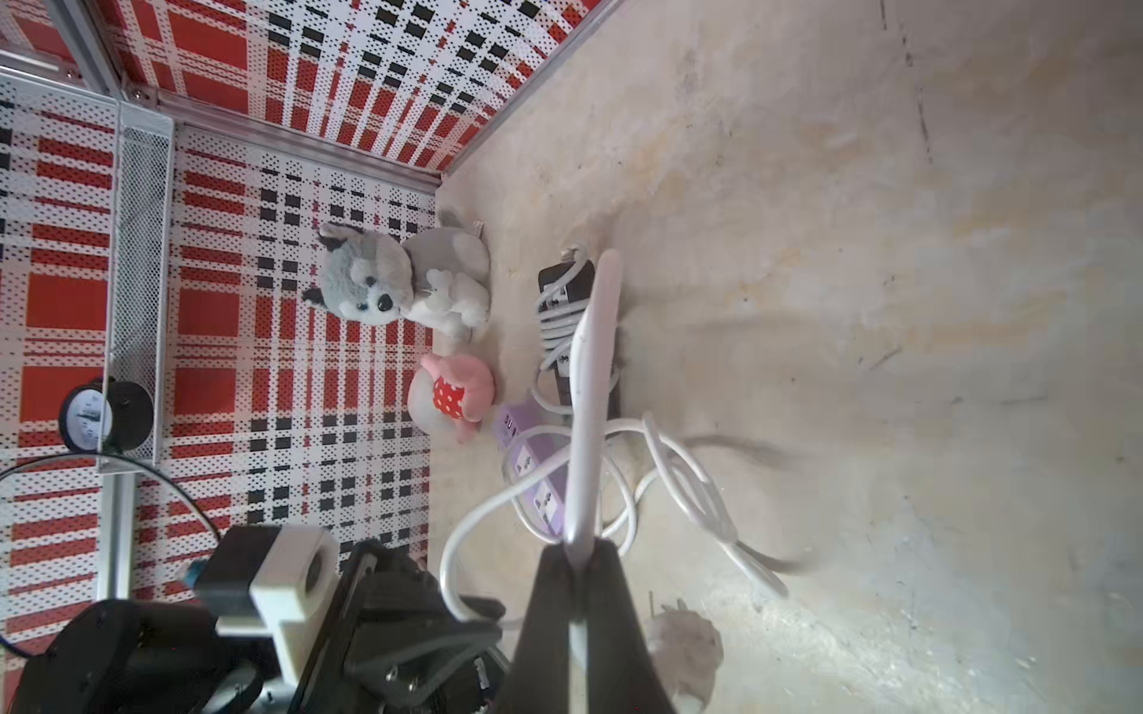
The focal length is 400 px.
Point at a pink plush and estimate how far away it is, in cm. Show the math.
Location: (462, 375)
Opposite edges: (432, 401), (494, 384)
Size in the image = sqrt((494 - 432)^2 + (401 - 384)^2) = 64 px
Physical size ≈ 9.6 cm
Depth = focal length * physical size / size in the image = 400 * 9.6 / 64 = 60.0 cm
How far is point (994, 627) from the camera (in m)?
0.190
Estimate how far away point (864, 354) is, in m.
0.235
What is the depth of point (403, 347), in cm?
82.9
